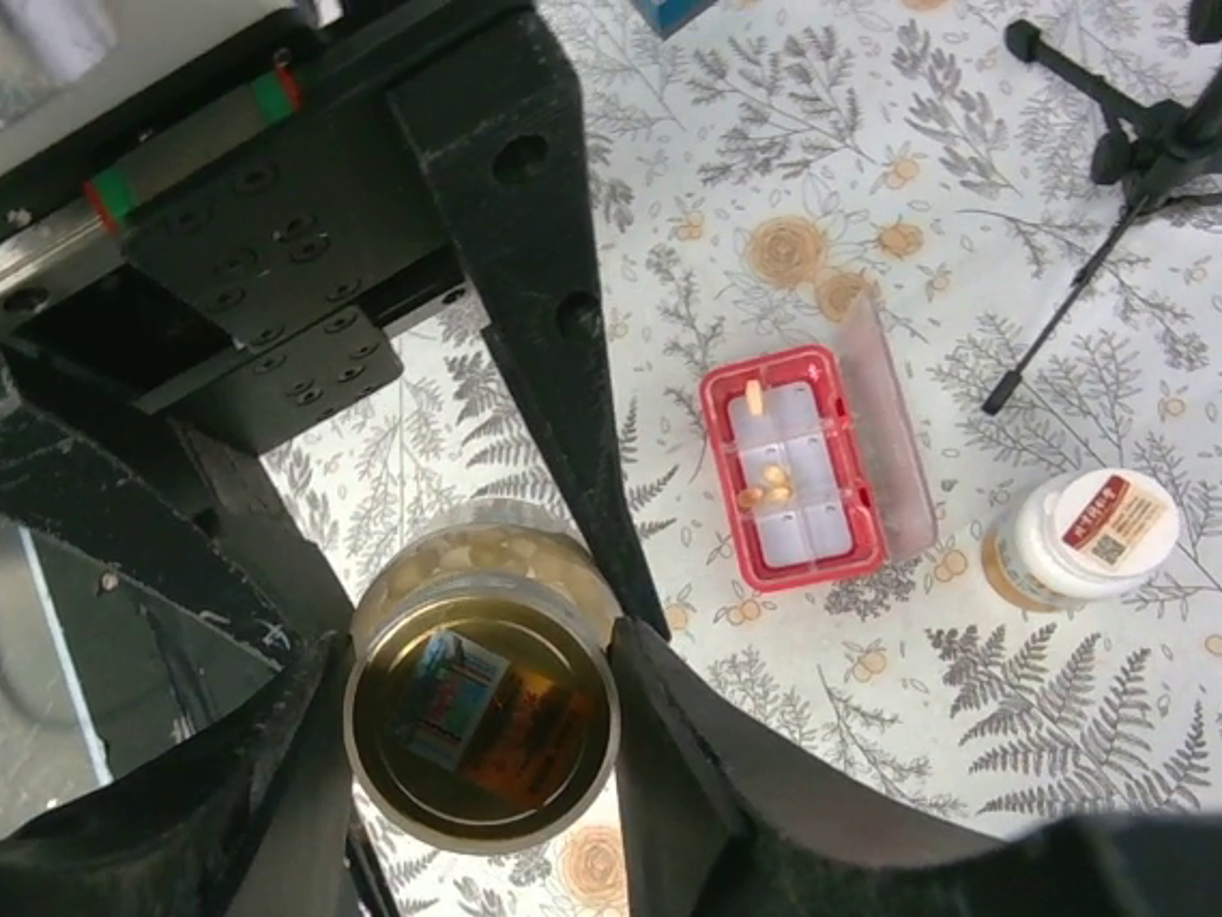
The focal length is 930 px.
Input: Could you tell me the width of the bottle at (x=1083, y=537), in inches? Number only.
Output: 1.9
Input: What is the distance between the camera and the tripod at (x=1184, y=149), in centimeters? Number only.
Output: 36.9
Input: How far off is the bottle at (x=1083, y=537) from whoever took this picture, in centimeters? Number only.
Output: 32.7
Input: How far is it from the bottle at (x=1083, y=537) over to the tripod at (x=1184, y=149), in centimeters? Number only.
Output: 17.5
